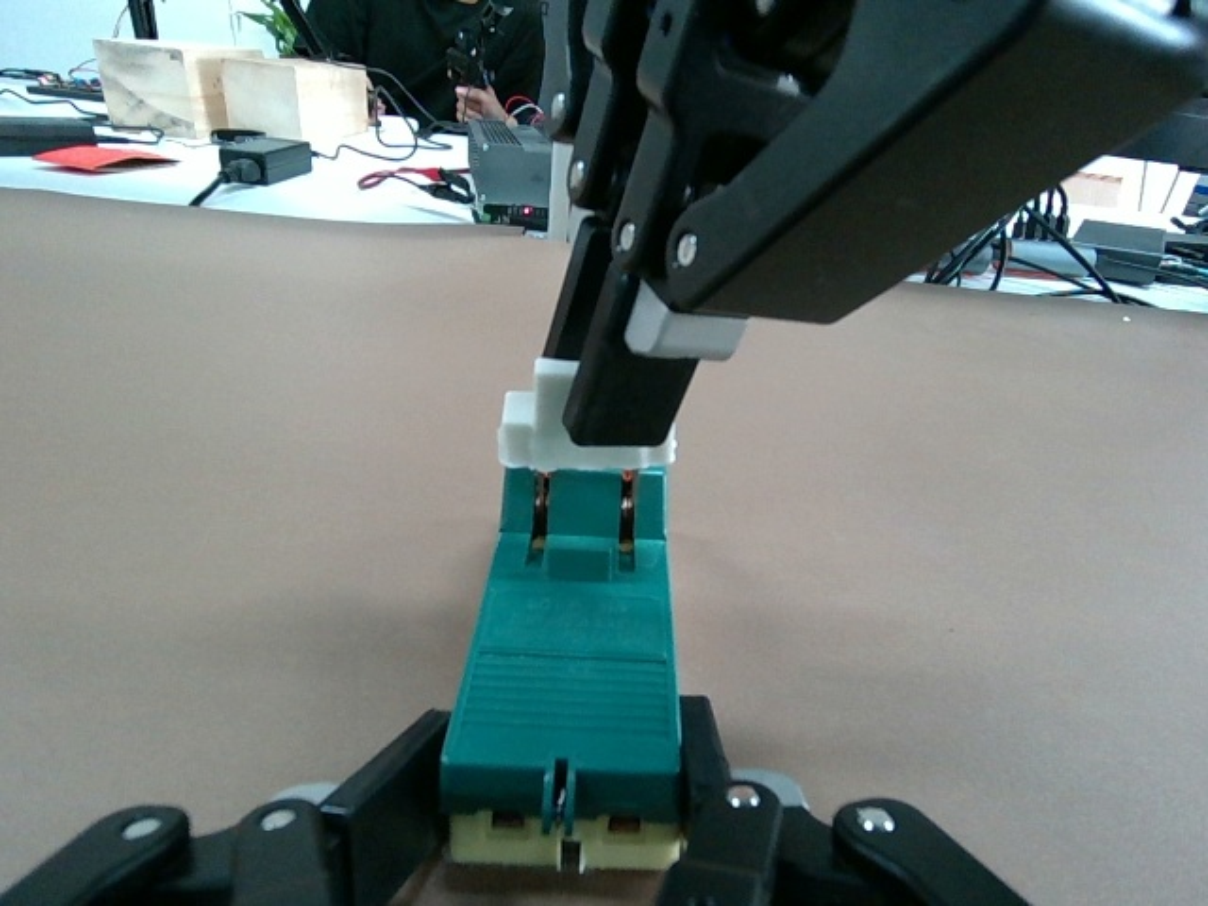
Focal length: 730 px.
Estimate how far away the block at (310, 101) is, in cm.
92.3
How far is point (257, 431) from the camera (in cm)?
27.1
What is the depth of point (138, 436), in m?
0.260
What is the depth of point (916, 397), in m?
0.367
